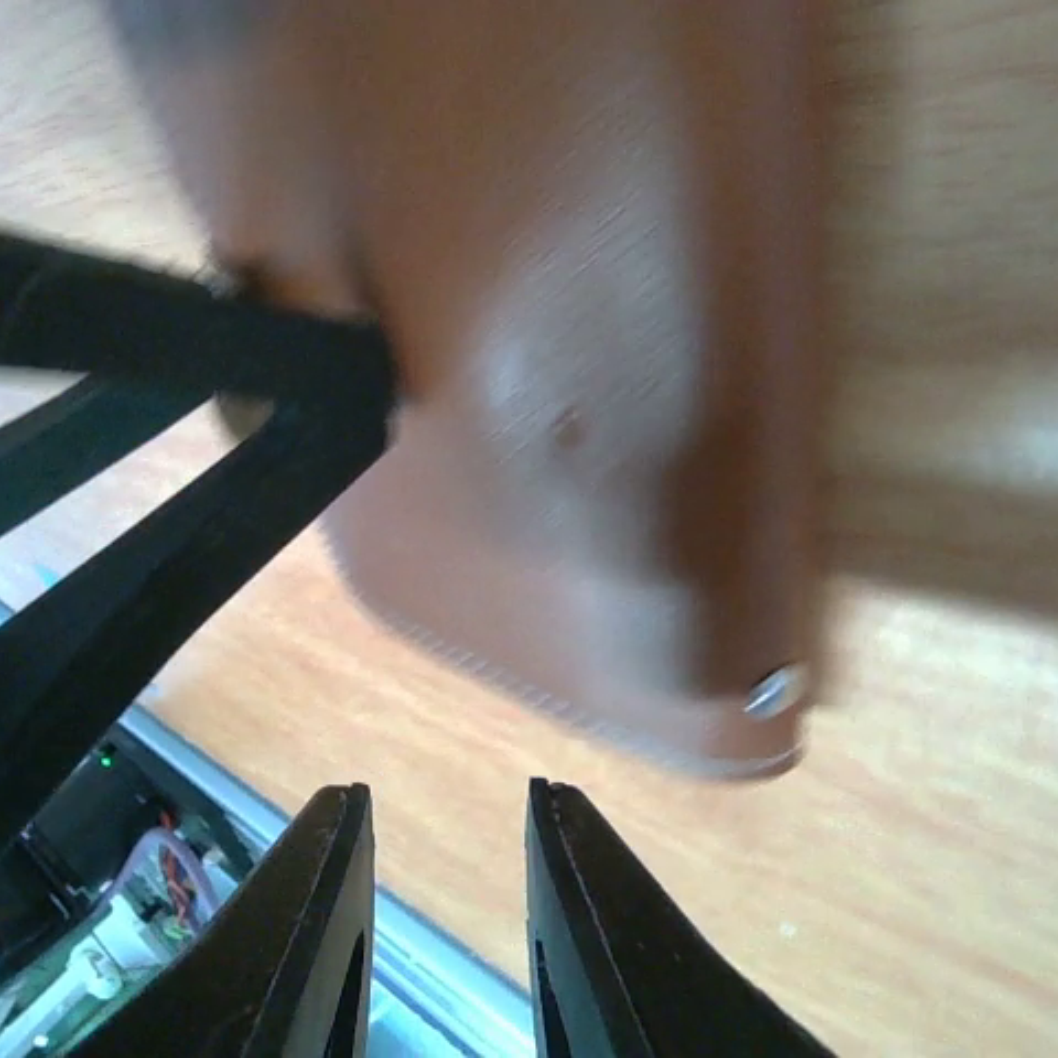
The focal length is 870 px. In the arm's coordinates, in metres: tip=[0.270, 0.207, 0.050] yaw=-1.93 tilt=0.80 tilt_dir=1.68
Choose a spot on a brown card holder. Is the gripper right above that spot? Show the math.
Brown card holder: at (565, 197)
Going straight down, the gripper lands at: (664, 609)
Offset right in the picture ≈ -0.013 m
Offset up in the picture ≈ 0.058 m
Picture right, in the arm's axes = (cos(yaw), sin(yaw)) = (cos(-1.93), sin(-1.93)) = (-0.352, -0.936)
Picture up, in the arm's axes = (-sin(yaw), cos(yaw)) = (0.936, -0.352)
Move = offset right * picture right + offset up * picture up = -0.013 * (-0.352, -0.936) + 0.058 * (0.936, -0.352) = (0.059, -0.008) m
Target = tip + move = (0.270, 0.207) + (0.059, -0.008) = (0.329, 0.199) m
Distance to move = sqrt(0.059^2 + (-0.008)^2) = 0.060 m
Lined up (within 0.02 m)? 0.060 >= 0.02, so no
